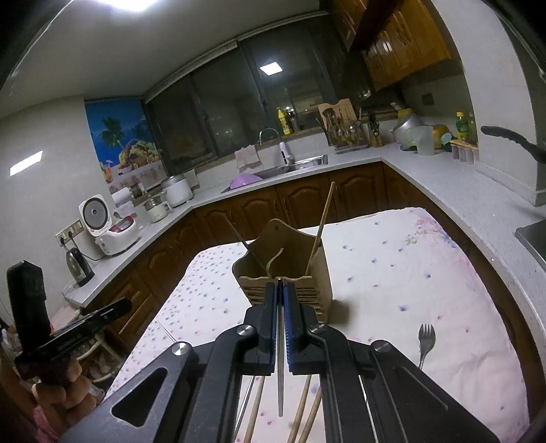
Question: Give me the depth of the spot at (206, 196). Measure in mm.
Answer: 1705mm

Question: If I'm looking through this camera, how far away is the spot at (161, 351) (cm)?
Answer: 37.7cm

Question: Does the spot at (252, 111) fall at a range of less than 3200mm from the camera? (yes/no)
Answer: yes

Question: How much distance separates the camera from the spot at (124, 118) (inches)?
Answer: 61.1in

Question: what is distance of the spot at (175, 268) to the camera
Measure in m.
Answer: 1.320m

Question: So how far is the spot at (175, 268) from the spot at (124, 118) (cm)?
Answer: 178.0cm

